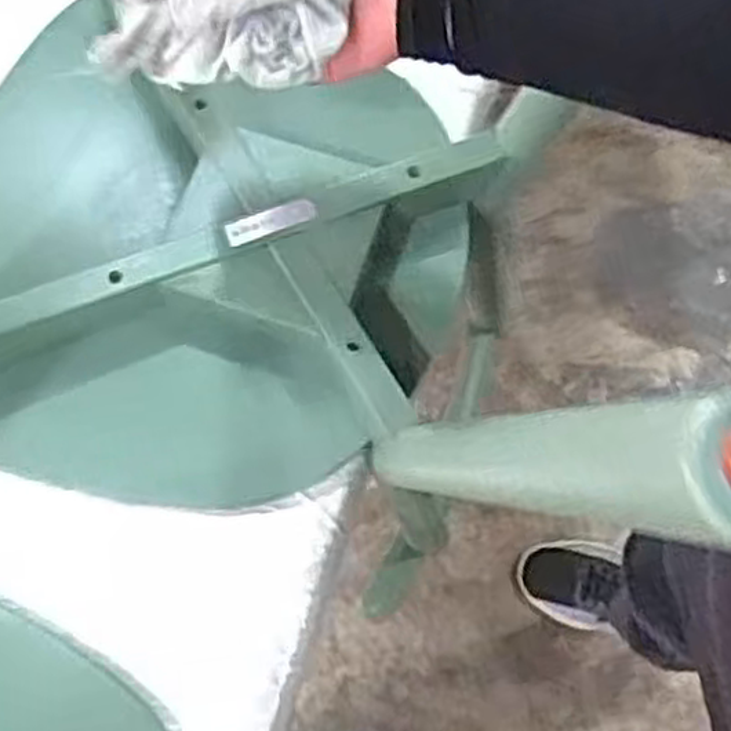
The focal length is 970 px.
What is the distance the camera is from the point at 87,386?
2.295ft

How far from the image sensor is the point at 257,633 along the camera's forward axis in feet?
2.22

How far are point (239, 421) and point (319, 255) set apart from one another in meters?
0.14

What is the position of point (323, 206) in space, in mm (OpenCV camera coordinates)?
(-30, -115, 689)

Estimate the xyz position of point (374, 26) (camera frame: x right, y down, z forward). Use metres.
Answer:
(0.005, -0.185, 0.514)

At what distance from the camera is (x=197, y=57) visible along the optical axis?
0.51 metres

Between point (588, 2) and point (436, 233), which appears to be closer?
point (588, 2)

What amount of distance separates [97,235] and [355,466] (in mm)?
268

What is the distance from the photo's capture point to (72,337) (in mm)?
679

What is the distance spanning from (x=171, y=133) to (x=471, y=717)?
2.899 feet

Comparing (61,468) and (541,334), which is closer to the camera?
(61,468)

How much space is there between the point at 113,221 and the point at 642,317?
3.022ft

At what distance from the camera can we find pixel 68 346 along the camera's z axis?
0.68 m

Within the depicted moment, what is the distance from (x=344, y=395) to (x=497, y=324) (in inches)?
13.99

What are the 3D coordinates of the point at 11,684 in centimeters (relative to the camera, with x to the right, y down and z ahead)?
(-23.0, 20.3, 65.5)

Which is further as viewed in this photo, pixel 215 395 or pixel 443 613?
pixel 443 613

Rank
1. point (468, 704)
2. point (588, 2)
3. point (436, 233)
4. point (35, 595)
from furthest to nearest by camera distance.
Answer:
1. point (468, 704)
2. point (436, 233)
3. point (35, 595)
4. point (588, 2)

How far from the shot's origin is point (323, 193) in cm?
69.1

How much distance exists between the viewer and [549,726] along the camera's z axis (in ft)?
4.25

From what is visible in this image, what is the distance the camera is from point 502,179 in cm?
74.4

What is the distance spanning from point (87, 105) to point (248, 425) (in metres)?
0.30

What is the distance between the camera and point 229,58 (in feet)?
1.67

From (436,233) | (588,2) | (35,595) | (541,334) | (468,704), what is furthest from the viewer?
(541,334)
